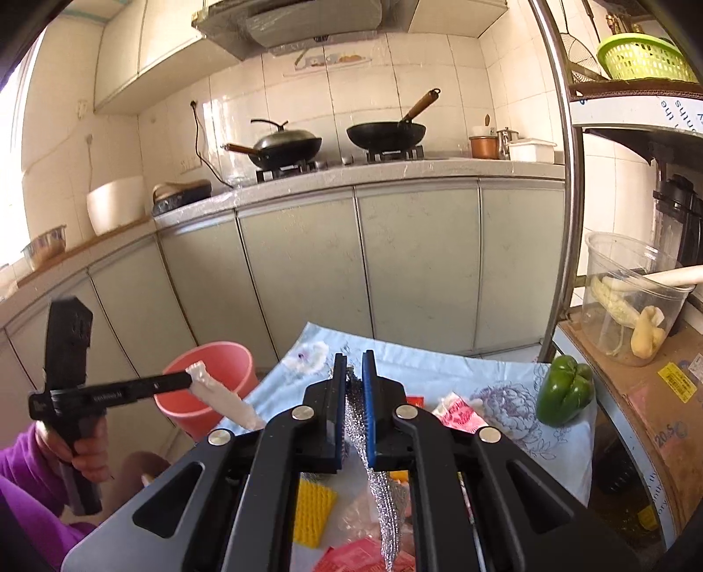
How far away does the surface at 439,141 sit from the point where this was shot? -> 116.3 cm.
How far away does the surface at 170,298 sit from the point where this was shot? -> 91.2 cm.
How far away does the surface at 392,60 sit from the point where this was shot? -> 98.6 cm.
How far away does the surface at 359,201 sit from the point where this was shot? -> 78.1 cm.
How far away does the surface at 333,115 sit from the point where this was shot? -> 113.6 cm.
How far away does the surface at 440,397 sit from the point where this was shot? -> 35.0 cm.
